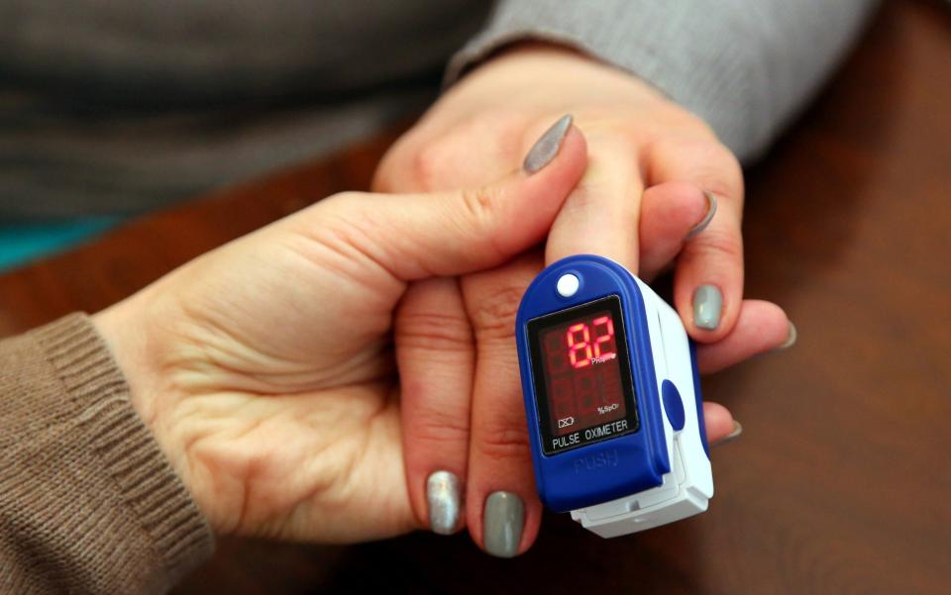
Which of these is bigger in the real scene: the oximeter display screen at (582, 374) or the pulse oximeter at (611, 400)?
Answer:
the pulse oximeter
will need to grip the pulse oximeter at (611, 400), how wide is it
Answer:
3.9 centimeters
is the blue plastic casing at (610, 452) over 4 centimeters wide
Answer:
no
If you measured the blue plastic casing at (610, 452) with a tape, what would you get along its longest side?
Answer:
5.4 centimeters
